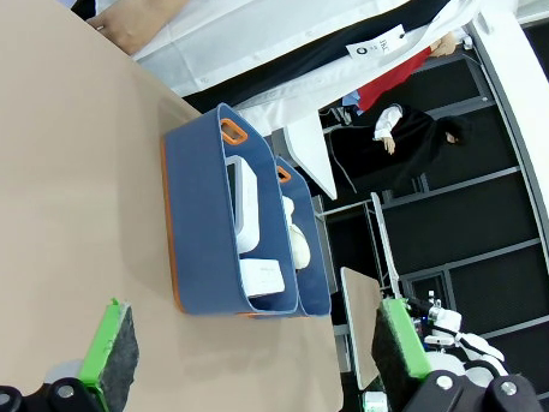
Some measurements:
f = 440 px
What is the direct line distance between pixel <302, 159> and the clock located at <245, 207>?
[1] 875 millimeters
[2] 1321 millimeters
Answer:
[1]
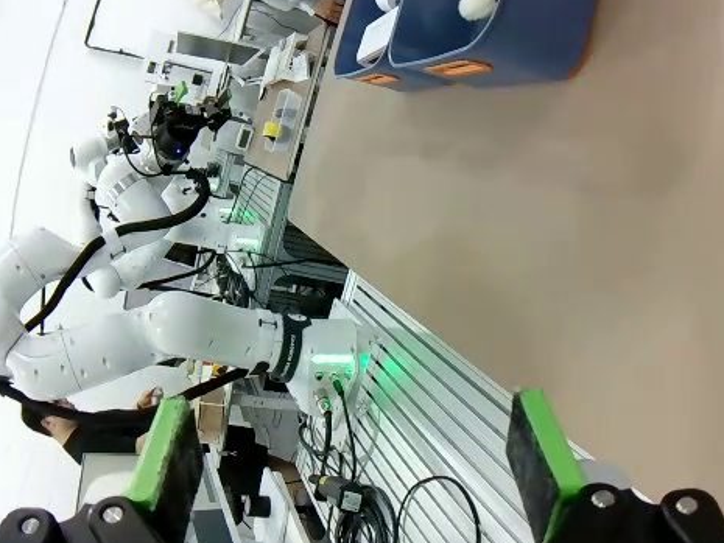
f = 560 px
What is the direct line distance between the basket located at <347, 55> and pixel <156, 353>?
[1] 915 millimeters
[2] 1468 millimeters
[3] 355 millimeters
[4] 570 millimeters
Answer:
[4]
